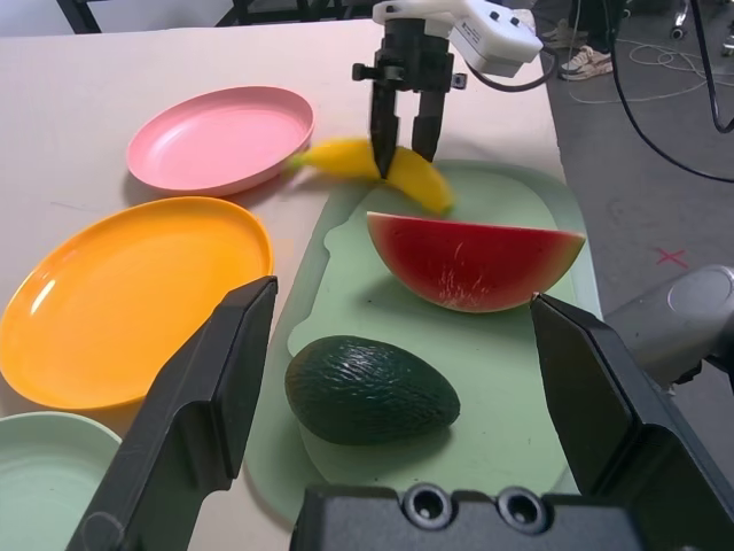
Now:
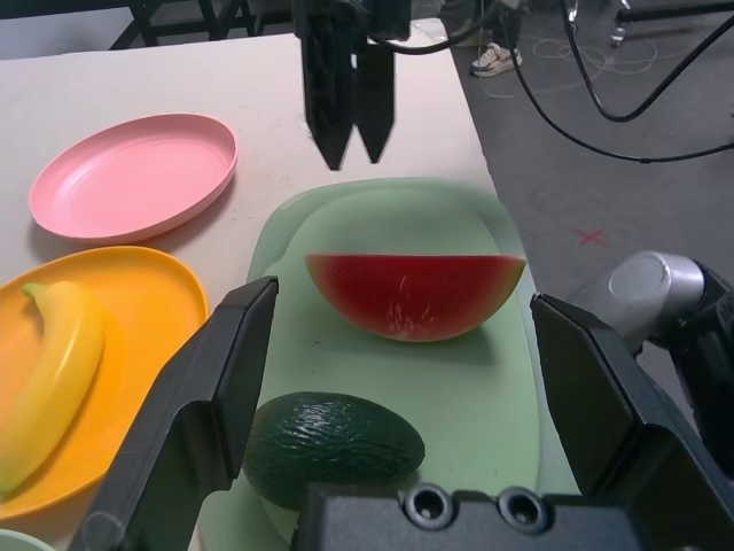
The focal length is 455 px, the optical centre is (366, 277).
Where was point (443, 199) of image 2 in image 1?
[509, 182]
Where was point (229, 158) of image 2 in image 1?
[305, 130]
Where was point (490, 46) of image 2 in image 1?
[582, 49]
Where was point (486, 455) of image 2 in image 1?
[521, 425]
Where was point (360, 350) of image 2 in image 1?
[409, 314]
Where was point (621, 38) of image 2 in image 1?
[733, 47]
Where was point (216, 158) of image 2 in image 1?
[293, 129]
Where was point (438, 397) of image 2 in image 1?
[480, 366]
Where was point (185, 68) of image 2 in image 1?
[275, 46]
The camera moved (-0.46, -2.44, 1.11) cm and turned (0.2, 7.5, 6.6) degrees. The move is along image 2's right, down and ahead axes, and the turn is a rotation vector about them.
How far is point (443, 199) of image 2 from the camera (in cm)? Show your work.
Same point in image 1: (509, 182)
Lens distortion: small
Without the rotation = (509, 182) rotated by (-0.2, -7.5, -6.6) degrees = (435, 175)
Disparity in y = 175 − 199 = -24 px
Pixels from centre = 175 − 277 = -102 px
Depth = (focal length × move down − pixels from centre × move ahead) ÷ disparity = (455 × (-2.44) − (-102) × 1.11) ÷ (-24) = (-1110.2 − (-113.22)) ÷ (-24) = -996.98 ÷ (-24) = 41.5 cm
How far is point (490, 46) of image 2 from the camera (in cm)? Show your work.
Same point in image 1: (582, 49)
Lens distortion: small
Without the rotation = (582, 49) rotated by (-0.2, -7.5, -6.6) degrees = (487, 43)
Disparity in x = 487 − 490 = -3 px, too small to triangulate
Estimated depth ≈ 221.0 cm
